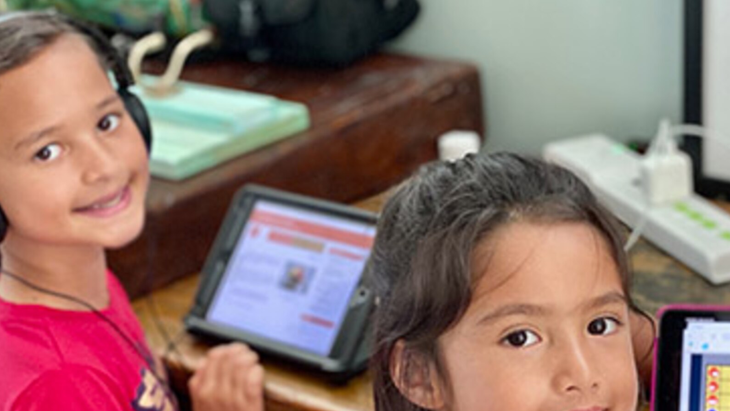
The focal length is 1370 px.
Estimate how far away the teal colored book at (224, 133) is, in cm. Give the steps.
Endpoints: (138, 96), (310, 124)
True size ≈ 21.5 cm
Size in the image = √((310 − 138)² + (124 − 96)²) = 174 px
Depth = focal length × true size ÷ size in the image = 1370 × 21.5 ÷ 174 = 169.3 cm
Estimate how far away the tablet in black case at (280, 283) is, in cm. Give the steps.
Endpoints: (206, 257), (373, 310)
True size ≈ 18.1 cm
Size in the image = √((373 − 206)² + (310 − 257)²) = 175 px
Depth = focal length × true size ÷ size in the image = 1370 × 18.1 ÷ 175 = 141.7 cm
